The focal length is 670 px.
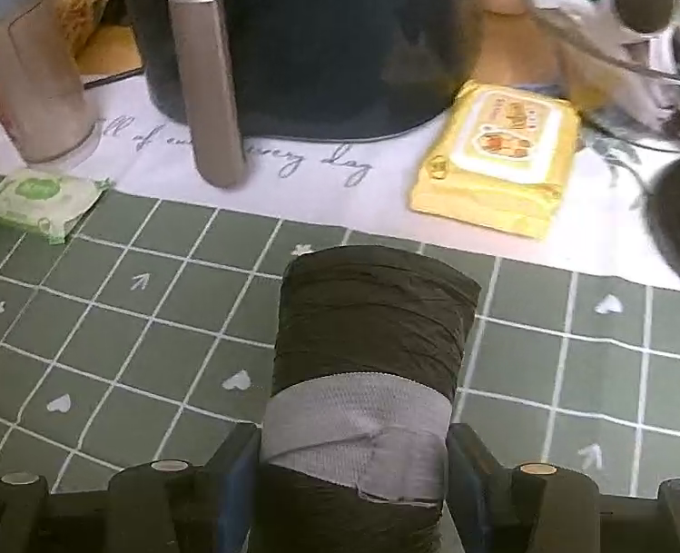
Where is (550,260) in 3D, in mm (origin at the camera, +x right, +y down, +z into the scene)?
(128, -10, 403)

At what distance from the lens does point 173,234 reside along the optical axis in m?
0.45

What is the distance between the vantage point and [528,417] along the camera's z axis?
0.34 metres

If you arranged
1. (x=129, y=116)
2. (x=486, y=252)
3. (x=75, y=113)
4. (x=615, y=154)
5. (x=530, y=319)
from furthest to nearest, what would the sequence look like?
1. (x=129, y=116)
2. (x=75, y=113)
3. (x=615, y=154)
4. (x=486, y=252)
5. (x=530, y=319)

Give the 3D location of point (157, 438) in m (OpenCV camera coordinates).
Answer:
(-0.098, 0.087, 0.351)

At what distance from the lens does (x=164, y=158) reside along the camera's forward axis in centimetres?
50.9

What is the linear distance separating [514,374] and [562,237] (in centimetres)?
10.8

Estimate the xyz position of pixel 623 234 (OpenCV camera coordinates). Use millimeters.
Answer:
(181, -27, 409)

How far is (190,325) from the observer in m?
0.40

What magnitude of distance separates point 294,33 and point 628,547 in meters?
0.38

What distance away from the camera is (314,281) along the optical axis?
148 millimetres

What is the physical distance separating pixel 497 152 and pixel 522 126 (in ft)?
0.12

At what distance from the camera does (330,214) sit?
17.61 inches

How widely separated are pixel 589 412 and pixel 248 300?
20.7cm

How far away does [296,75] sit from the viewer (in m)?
0.44

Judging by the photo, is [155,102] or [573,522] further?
[155,102]

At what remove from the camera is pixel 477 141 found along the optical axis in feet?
1.39

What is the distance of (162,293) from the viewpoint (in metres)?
0.42

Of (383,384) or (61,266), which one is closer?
(383,384)

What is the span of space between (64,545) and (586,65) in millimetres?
425

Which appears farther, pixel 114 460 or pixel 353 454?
pixel 114 460

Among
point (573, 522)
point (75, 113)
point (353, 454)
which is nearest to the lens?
point (573, 522)

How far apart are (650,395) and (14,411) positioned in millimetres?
363
